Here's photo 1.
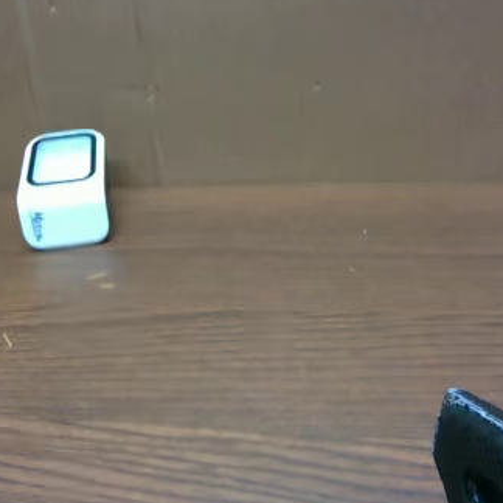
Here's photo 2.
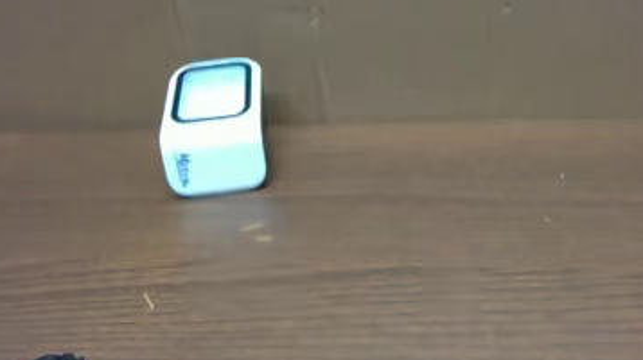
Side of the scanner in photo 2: left.
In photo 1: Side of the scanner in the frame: left.
